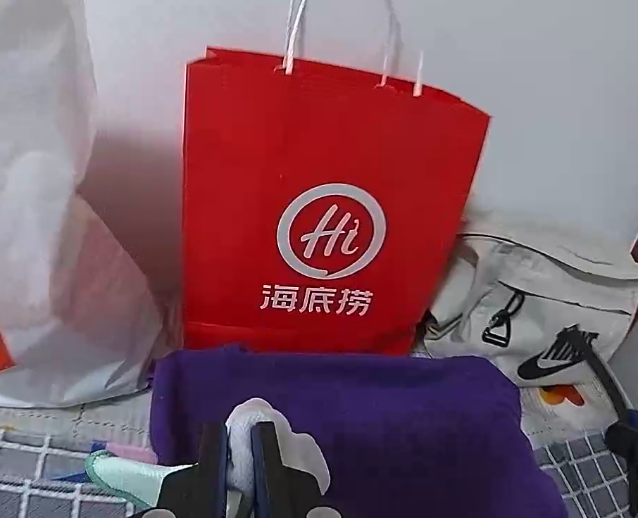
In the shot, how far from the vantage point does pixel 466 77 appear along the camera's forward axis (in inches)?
16.34

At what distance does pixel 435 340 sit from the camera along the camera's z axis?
0.476 metres

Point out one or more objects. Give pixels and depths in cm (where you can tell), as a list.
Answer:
- purple towel (420, 435): 38.1 cm
- red paper bag (321, 203): 32.1 cm
- white glove (286, 452)

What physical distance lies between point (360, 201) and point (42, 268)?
22.4cm

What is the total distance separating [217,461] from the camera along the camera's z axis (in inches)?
3.61

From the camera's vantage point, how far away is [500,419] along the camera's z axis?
0.390 metres

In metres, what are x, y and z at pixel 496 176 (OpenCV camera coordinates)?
(0.216, -0.104, 0.489)

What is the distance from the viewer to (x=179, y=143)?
384mm

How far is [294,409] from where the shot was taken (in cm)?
37.1

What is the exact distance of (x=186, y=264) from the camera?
0.335 meters

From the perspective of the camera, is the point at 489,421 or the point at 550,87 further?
the point at 550,87

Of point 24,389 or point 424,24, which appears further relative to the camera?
point 424,24

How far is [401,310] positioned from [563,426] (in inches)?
10.71

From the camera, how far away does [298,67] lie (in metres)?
0.366

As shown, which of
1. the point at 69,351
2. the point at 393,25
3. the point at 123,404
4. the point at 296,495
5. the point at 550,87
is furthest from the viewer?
the point at 550,87

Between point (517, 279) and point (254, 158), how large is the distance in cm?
29.0

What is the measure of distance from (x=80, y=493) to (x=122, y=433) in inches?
2.60

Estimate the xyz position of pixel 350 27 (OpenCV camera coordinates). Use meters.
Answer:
(0.038, -0.216, 0.365)
